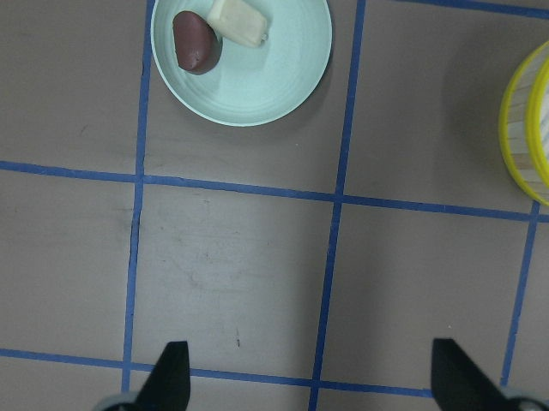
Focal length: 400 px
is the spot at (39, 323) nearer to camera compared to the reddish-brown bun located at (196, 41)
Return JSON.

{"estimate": false}

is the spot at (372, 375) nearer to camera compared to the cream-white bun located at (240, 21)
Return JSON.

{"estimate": false}

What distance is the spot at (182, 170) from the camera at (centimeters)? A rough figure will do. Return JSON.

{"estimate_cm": 48}

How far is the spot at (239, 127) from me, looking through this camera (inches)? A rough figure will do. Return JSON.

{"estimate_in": 19}

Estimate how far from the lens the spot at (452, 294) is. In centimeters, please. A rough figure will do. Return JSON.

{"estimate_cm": 49}

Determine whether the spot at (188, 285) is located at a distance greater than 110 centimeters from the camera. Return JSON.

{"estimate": false}

